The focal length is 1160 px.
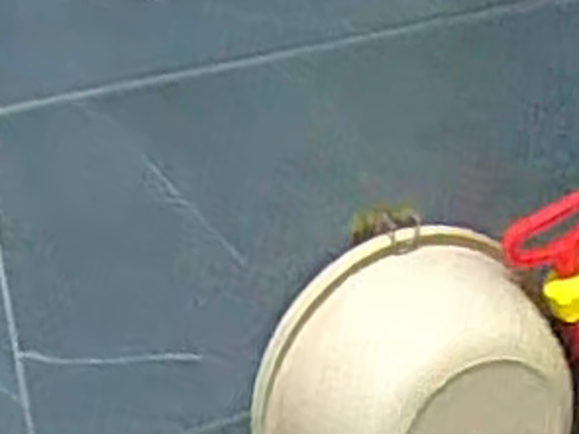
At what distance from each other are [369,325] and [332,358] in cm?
4.1

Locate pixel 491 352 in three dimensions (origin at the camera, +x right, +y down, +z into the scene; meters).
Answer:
(0.162, 0.108, 0.948)

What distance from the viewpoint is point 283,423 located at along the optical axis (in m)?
0.970

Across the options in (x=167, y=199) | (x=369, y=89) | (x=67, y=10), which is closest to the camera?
(x=67, y=10)

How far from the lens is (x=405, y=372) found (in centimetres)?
98.5

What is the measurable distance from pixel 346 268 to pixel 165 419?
0.189 meters

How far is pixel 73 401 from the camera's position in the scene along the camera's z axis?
36.27 inches

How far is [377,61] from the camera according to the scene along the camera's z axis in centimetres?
103.1

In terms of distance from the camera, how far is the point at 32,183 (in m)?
0.857

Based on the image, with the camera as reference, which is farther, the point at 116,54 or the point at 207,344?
the point at 207,344

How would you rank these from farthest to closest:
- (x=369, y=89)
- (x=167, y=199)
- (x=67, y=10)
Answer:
1. (x=369, y=89)
2. (x=167, y=199)
3. (x=67, y=10)

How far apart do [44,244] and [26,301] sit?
1.76 inches

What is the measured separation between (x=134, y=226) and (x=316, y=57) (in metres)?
0.205

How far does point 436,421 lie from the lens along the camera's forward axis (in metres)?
0.958

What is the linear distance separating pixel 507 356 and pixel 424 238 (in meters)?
0.116

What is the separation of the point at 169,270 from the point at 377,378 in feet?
0.637

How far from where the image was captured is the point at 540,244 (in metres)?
0.994

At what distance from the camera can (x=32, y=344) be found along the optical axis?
0.895 meters

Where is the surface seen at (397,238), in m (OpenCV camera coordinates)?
(0.090, 0.017, 0.970)

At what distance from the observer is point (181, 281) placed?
94.4 centimetres

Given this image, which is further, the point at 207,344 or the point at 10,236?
the point at 207,344

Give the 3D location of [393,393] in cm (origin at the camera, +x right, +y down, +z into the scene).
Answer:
(8.5, 14.3, 96.9)

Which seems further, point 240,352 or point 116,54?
point 240,352
